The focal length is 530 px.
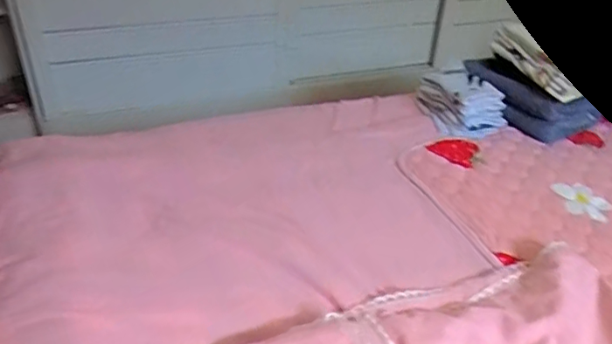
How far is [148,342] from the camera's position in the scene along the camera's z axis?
0.563m

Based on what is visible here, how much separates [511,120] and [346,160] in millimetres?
369

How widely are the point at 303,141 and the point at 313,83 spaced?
0.966 meters

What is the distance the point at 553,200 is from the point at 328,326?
49.3 cm

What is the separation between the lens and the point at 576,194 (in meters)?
0.875

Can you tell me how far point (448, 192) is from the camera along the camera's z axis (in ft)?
2.738

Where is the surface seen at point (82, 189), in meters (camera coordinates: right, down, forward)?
(-0.331, 0.027, 0.782)

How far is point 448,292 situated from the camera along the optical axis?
0.671m

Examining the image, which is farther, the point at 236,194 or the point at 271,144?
the point at 271,144

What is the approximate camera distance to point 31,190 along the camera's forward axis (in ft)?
2.537

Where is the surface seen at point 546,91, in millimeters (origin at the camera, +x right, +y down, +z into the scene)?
(446, -150, 978)

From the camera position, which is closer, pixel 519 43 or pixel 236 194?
pixel 236 194

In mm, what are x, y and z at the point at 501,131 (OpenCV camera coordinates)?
(376, -78, 1015)

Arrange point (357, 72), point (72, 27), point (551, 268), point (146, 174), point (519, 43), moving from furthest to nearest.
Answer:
point (357, 72), point (72, 27), point (519, 43), point (146, 174), point (551, 268)

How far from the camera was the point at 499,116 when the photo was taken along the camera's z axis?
3.292ft

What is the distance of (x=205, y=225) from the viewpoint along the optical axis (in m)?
0.721

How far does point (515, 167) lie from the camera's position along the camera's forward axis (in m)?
0.921

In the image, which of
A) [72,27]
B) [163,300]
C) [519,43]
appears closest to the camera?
[163,300]

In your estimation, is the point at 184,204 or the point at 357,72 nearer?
the point at 184,204

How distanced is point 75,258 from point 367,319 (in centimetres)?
37.0

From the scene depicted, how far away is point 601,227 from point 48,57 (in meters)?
1.446

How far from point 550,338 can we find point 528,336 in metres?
0.024

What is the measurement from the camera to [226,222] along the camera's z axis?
724 mm
